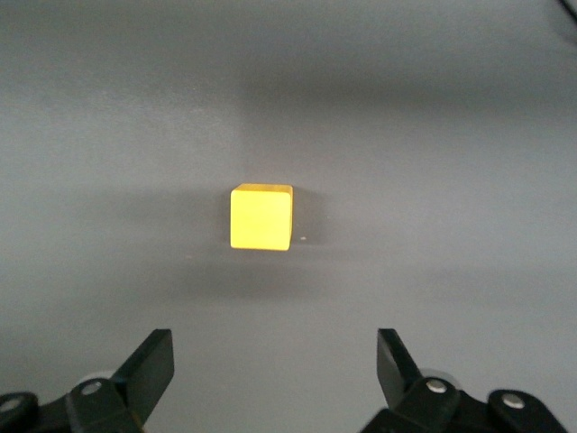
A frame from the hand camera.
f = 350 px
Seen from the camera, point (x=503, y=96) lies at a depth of thirty-one centimetres.
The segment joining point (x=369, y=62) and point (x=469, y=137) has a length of eleven centimetres.
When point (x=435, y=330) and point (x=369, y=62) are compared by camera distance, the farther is point (x=435, y=330).
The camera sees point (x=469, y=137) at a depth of thirty-two centimetres.
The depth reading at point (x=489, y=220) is thirty-four centimetres.
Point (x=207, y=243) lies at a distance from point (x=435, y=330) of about twenty-five centimetres.
